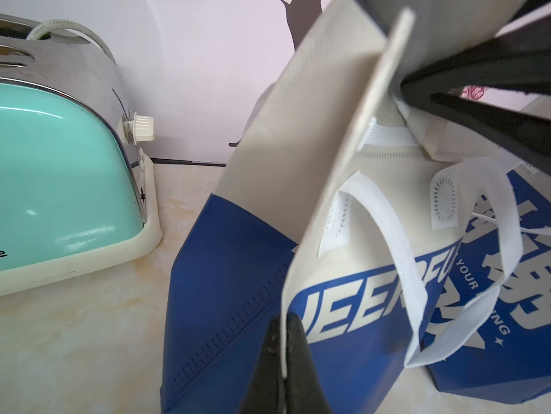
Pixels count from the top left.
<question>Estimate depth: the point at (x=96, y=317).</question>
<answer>about 0.238 m</answer>
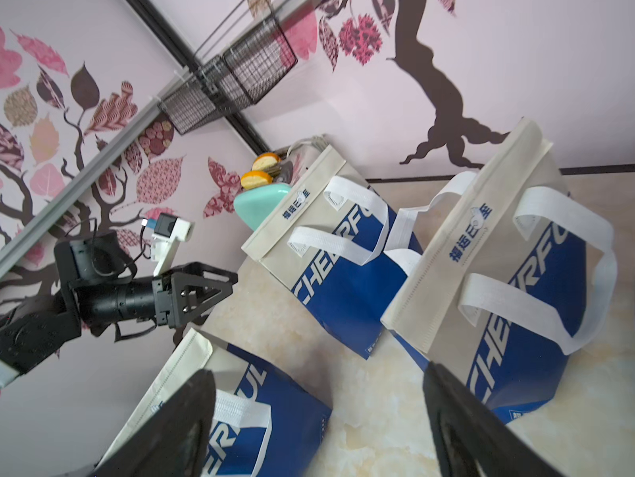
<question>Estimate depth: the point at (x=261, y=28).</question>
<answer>about 0.513 m</answer>
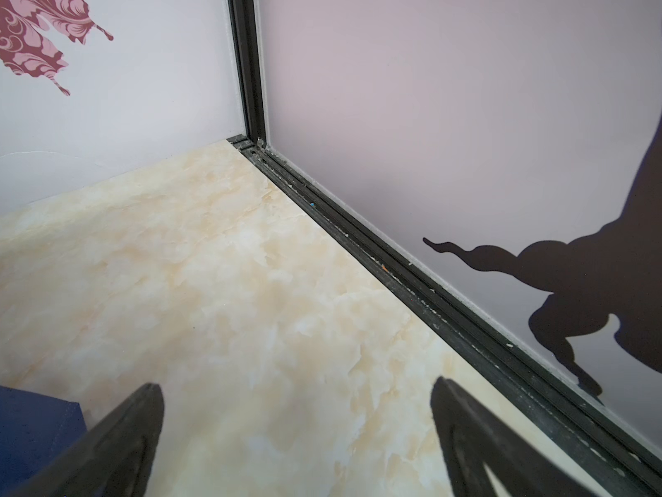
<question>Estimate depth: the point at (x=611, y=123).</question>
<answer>about 0.194 m</answer>
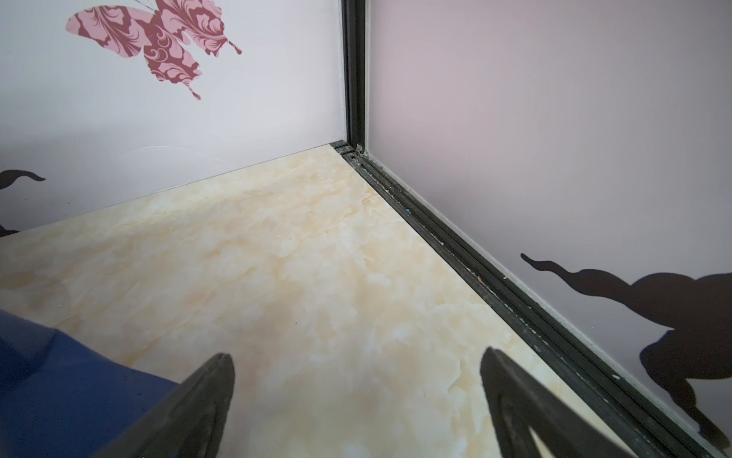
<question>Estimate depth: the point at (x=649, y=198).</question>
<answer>about 0.195 m</answer>
